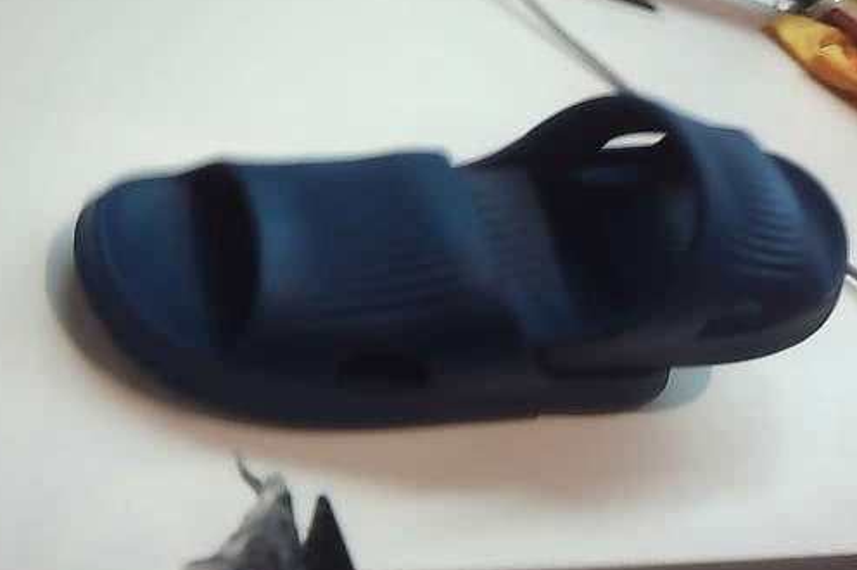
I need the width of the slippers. about 11.0cm
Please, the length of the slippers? about 31.3cm
